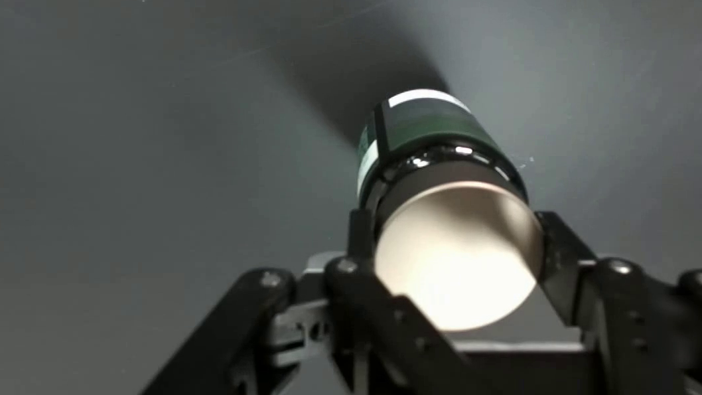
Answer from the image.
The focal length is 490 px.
Between the copper-coloured lid at x=458, y=259 and the point at x=340, y=89, the distance is 0.145 m.
As for the point at x=340, y=89 and the copper-coloured lid at x=458, y=259, the farther away is the point at x=340, y=89.
The depth of the point at x=442, y=55 is 0.262 m.
